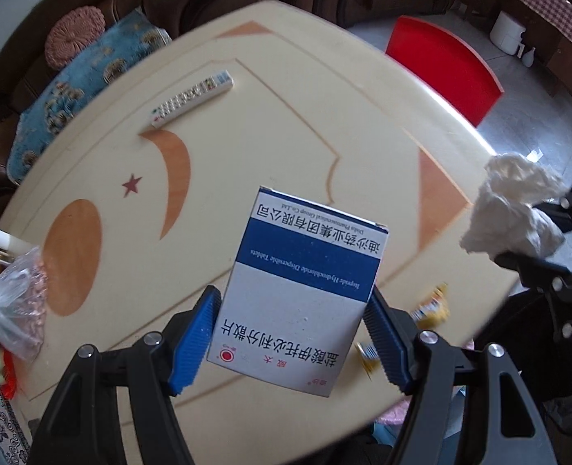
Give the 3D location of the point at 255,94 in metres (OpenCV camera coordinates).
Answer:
(-0.047, -0.210, 0.342)

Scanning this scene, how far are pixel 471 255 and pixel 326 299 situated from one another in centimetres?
24.3

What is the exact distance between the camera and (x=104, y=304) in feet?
0.913

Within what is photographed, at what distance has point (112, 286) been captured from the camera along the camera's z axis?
284 mm

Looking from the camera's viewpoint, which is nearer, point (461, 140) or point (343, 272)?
point (343, 272)

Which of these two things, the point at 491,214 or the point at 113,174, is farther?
the point at 113,174

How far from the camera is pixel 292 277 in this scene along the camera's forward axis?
0.106 m

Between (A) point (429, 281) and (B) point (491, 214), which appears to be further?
(A) point (429, 281)

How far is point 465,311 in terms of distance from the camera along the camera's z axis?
0.223 m

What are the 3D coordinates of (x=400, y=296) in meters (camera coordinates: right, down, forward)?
(0.121, 0.068, 0.240)

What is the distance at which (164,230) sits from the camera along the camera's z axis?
29.6 cm

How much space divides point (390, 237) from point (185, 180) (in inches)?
10.44

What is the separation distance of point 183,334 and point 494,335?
635mm

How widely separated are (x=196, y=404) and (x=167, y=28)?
1113 millimetres

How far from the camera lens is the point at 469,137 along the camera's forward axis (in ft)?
0.923

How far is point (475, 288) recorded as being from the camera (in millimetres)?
228

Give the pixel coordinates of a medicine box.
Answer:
(303, 274)

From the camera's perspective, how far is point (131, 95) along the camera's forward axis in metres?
0.399
